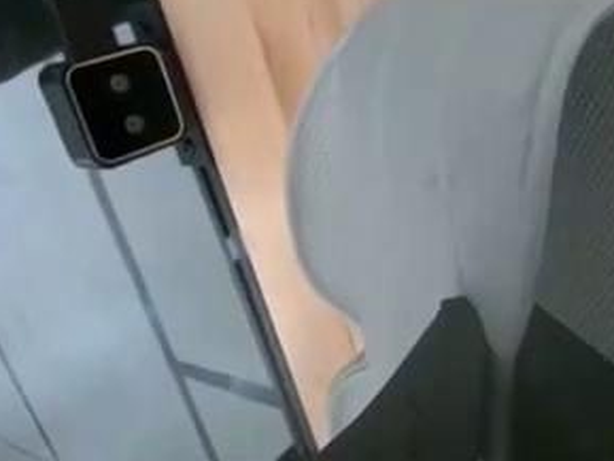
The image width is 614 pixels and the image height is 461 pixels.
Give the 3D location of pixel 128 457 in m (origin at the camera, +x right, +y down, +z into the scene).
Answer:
(-0.741, 0.974, 3.170)

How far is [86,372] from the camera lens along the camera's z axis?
3034 mm

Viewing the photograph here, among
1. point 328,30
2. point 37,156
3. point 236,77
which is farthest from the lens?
point 37,156

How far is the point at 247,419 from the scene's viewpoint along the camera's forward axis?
7.824ft

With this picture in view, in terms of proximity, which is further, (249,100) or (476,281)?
(249,100)

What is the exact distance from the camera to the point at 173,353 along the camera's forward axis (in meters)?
2.49

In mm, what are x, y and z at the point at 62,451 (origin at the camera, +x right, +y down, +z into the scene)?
(-1176, 1090, 3705)

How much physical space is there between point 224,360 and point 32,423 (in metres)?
1.98

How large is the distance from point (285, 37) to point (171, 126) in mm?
77

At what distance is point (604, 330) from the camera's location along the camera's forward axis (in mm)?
154

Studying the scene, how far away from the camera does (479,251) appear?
106mm

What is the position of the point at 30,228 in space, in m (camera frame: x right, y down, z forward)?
(-0.995, -0.011, 2.757)

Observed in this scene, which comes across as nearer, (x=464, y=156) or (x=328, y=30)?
(x=464, y=156)

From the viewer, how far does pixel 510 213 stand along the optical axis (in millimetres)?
99

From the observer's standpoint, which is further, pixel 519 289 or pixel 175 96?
pixel 175 96

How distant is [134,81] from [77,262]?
2.42 m

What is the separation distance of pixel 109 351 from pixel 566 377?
2837mm

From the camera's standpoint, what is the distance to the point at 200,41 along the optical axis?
30.9 centimetres

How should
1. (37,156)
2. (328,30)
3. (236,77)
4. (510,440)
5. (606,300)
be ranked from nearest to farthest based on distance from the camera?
(510,440), (606,300), (328,30), (236,77), (37,156)

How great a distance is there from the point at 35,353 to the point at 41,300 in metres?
0.45

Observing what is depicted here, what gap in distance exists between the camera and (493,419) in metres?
0.09

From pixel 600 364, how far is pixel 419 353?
21 mm

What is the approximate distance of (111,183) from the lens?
87.81 inches
